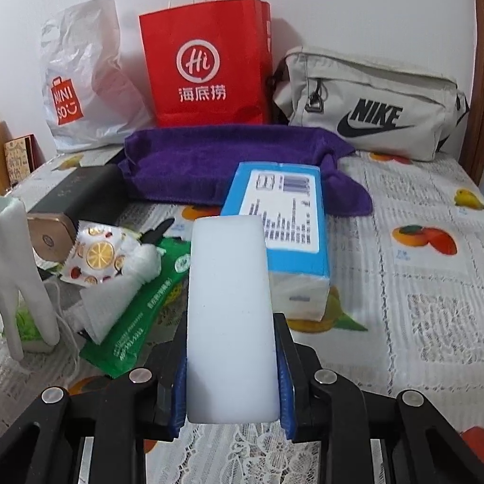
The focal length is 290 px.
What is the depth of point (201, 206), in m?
0.35
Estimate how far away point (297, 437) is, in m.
0.06
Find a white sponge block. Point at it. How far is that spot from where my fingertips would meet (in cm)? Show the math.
Where the fingertips would meet: at (235, 326), depth ≈ 12.9 cm
White sponge block: at (231, 329), depth ≈ 9.5 cm
Ahead = object depth - fingertip depth = 9.5 - 12.9 = -3.4 cm
Right of the fingertips ≈ -0.2 cm
Down from the fingertips ≈ -0.9 cm
Distance = √(ahead² + right² + down²) = √((-3.4)² + (-0.2)² + (-0.9)²) = 3.5 cm
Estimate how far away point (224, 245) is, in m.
0.12
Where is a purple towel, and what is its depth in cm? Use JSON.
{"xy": [180, 164], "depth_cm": 45.2}
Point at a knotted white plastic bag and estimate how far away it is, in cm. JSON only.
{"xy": [93, 106], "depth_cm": 47.7}
